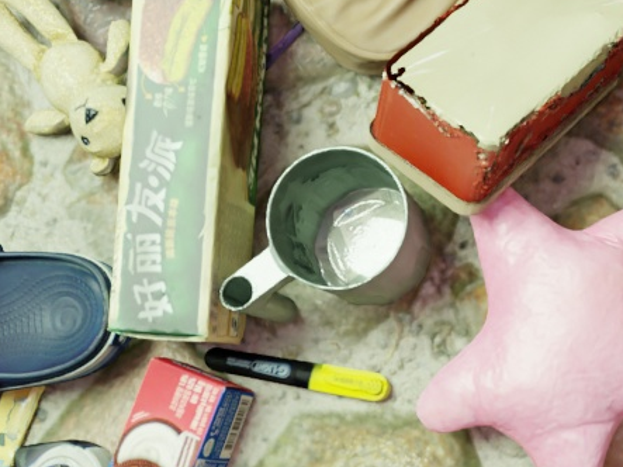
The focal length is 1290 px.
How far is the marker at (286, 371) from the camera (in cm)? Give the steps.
Edge pixels: (203, 359), (391, 390)
Physical span parallel to the image plane ≈ 12.1 cm
Apparent span = √((391 − 203)² + (390 − 359)²) = 191 px
Depth = focal length × physical span ÷ apparent span = 1290 × 12.1 ÷ 191 = 81.7 cm
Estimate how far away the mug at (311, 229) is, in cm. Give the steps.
Edge pixels: (225, 278), (423, 278)
Physical span parallel to the image plane ≈ 12.0 cm
Apparent span = 423 − 225 = 198 px
Depth = focal length × physical span ÷ apparent span = 1290 × 12.0 ÷ 198 = 78.2 cm
